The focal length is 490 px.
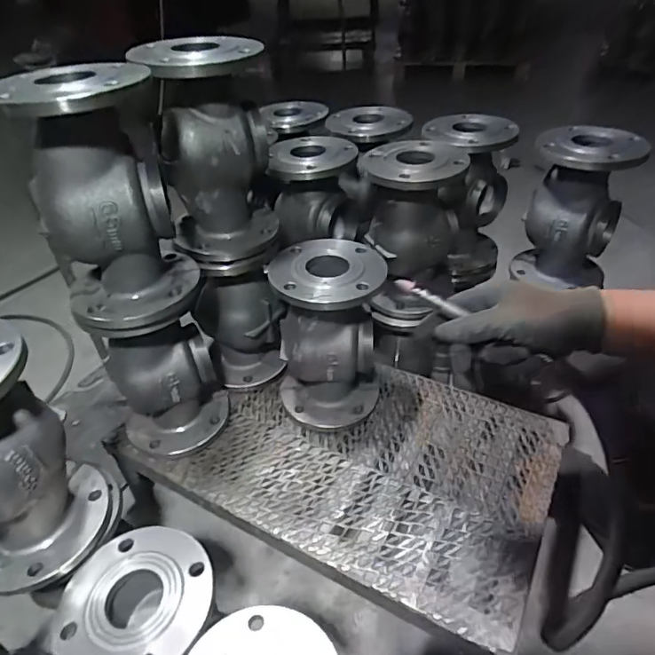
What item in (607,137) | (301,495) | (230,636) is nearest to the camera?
(230,636)

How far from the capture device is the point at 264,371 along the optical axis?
0.954 metres

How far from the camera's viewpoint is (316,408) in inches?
34.34

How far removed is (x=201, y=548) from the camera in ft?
2.033

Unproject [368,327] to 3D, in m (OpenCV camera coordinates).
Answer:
(0.067, -0.001, 0.800)

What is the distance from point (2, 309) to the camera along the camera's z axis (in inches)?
61.09

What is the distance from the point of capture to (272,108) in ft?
3.651

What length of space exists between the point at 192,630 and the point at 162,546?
10.7cm

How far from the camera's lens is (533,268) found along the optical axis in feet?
3.410

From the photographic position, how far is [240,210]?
78.7 centimetres

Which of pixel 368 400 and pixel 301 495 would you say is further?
pixel 368 400

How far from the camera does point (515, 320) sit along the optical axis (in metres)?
0.454

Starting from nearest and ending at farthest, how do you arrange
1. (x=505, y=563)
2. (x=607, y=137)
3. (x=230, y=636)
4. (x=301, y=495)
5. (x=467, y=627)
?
(x=230, y=636) < (x=467, y=627) < (x=505, y=563) < (x=301, y=495) < (x=607, y=137)

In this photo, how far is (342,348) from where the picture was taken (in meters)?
0.776

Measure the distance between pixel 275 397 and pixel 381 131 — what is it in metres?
0.567

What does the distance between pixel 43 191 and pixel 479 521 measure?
70.3 centimetres

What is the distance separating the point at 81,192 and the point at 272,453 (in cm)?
48.9

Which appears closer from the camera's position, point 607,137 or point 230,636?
point 230,636

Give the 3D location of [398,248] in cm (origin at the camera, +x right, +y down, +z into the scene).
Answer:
(12.7, -14.1, 88.0)

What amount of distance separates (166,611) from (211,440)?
0.994 ft

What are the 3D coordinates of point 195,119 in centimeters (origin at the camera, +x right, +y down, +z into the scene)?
(-17.6, -27.8, 66.0)

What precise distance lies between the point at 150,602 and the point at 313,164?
27.41 inches
